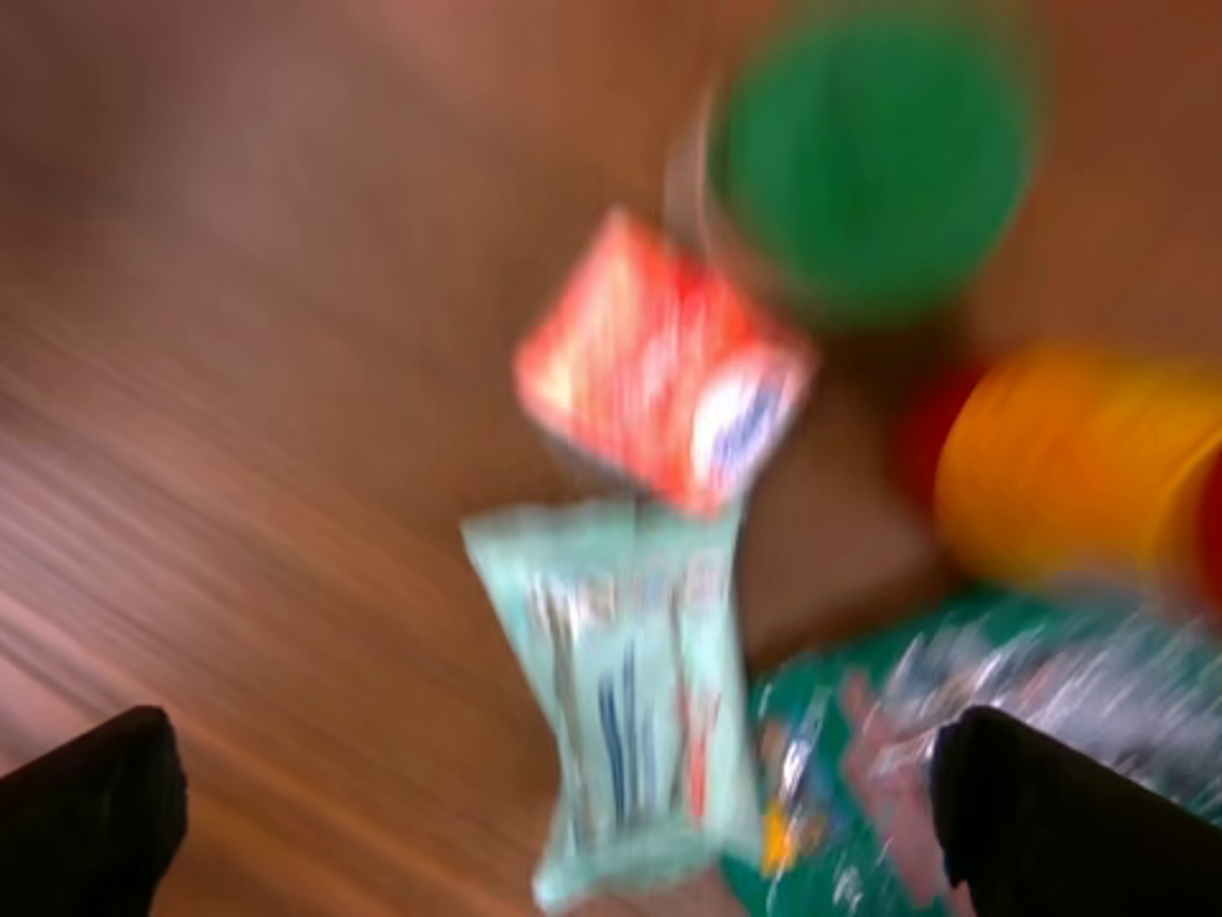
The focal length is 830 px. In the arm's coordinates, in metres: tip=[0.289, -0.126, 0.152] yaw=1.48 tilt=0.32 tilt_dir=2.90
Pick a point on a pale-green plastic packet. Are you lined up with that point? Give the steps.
Pale-green plastic packet: at (604, 574)
Going straight down, the gripper lands at: (540, 492)
Error right in the image ~ 0.018 m
Error up in the image ~ -0.018 m
Image right, in the arm's axes = (cos(yaw), sin(yaw)) = (cos(1.48), sin(1.48)) = (0.091, 0.996)
Image up, in the arm's axes = (-sin(yaw), cos(yaw)) = (-0.996, 0.091)
Move = error right * image right + error up * image up = 0.018 * (0.091, 0.996) + (-0.018) * (-0.996, 0.091) = (0.020, 0.016) m
Target = tip + move = (0.289, -0.126) + (0.020, 0.016) = (0.309, -0.110) m
Length of the move = sqrt(0.020**2 + 0.016**2) = 0.026 m
Lined up (within 0.02 m)? 0.026 >= 0.02, so no
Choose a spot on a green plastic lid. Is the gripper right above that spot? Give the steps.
Green plastic lid: at (869, 164)
Going straight down, the gripper lands at: (540, 492)
Error right in the image ~ 0.065 m
Error up in the image ~ 0.083 m
Image right, in the arm's axes = (cos(yaw), sin(yaw)) = (cos(1.48), sin(1.48)) = (0.091, 0.996)
Image up, in the arm's axes = (-sin(yaw), cos(yaw)) = (-0.996, 0.091)
Move = error right * image right + error up * image up = 0.065 * (0.091, 0.996) + 0.083 * (-0.996, 0.091) = (-0.077, 0.072) m
Target = tip + move = (0.289, -0.126) + (-0.077, 0.072) = (0.212, -0.054) m
Length of the move = sqrt((-0.077)**2 + 0.072**2) = 0.105 m
Lined up (within 0.02 m)? 0.105 >= 0.02, so no
